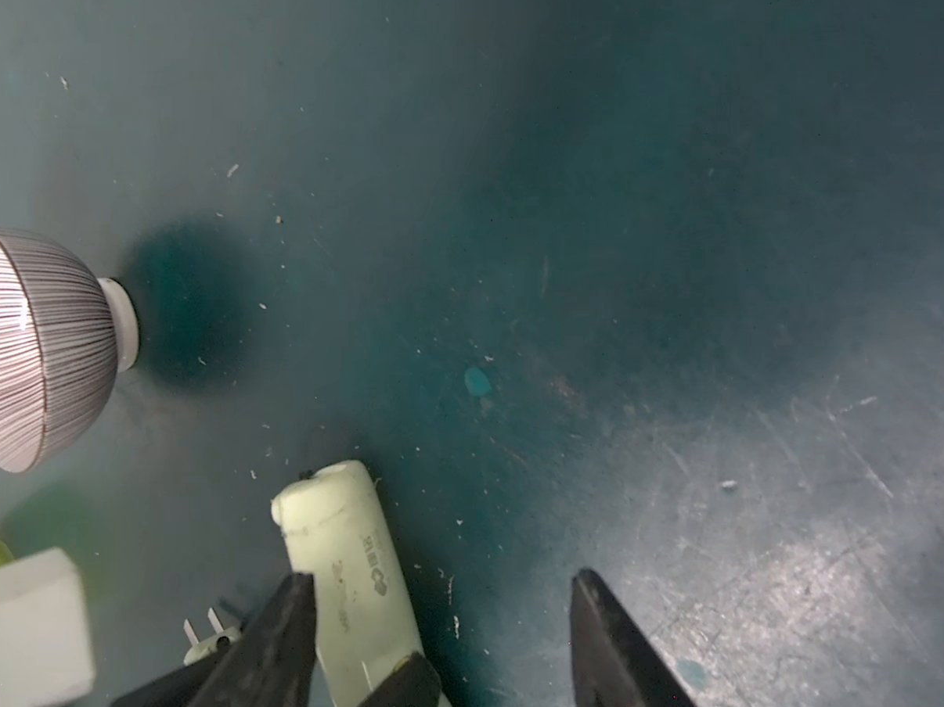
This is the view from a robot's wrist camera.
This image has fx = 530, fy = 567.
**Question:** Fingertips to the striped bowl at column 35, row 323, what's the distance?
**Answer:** 21.3cm.

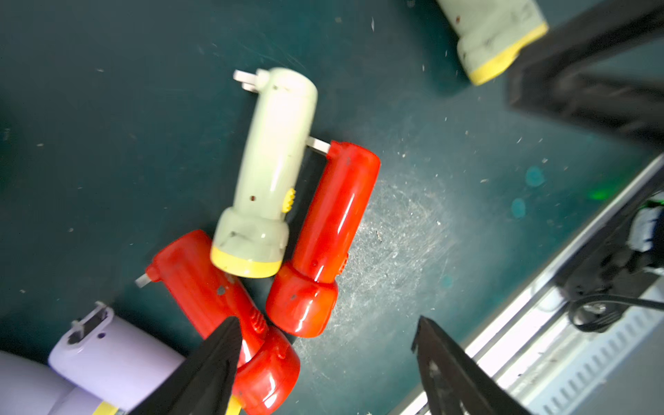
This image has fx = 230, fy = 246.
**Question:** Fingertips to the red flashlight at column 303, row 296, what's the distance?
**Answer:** 5.3cm.

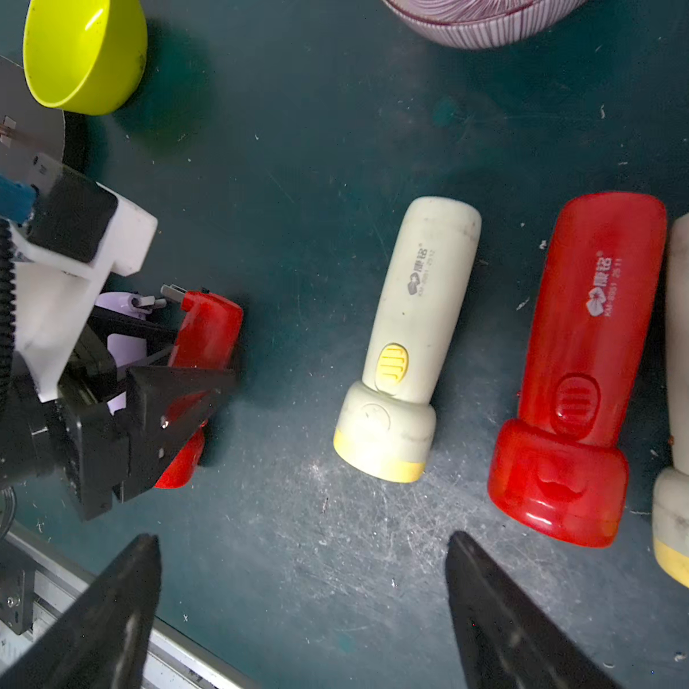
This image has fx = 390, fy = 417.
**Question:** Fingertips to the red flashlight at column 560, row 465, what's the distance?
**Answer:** 10.7cm.

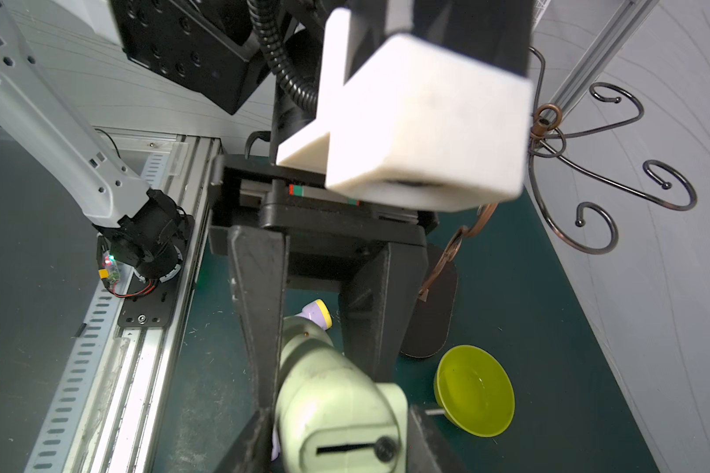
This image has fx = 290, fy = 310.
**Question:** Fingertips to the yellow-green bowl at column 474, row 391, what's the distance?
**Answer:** 44.9cm.

